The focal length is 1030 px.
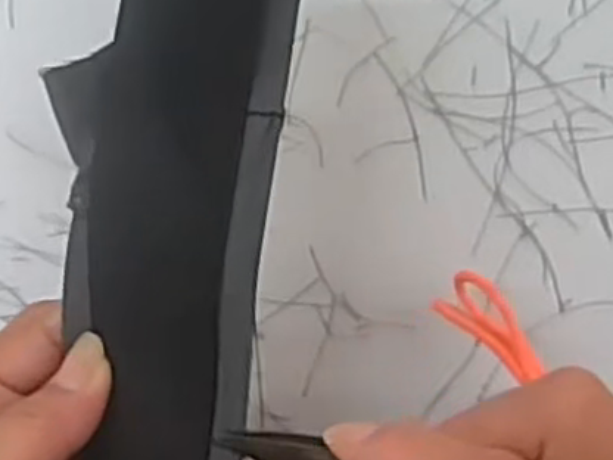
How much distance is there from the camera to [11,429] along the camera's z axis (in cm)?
23.0

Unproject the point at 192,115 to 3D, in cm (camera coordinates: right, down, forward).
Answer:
(-2.8, -2.7, 24.6)

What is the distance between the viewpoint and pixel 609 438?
21.0cm

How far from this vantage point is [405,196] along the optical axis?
353 mm

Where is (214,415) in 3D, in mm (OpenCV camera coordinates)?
(-22, 44, 240)

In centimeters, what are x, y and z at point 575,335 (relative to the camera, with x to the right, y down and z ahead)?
(9.0, 3.6, 36.3)

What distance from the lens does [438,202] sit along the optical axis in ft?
1.161

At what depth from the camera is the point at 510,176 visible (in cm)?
35.7

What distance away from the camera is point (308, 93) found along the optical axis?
34.6 centimetres

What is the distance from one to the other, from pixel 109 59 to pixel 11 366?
8.1 cm

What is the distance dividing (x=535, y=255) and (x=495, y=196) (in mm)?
24

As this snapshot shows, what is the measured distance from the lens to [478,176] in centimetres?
35.5

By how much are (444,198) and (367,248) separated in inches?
1.19

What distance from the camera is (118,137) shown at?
0.817 feet

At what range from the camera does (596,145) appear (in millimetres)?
359
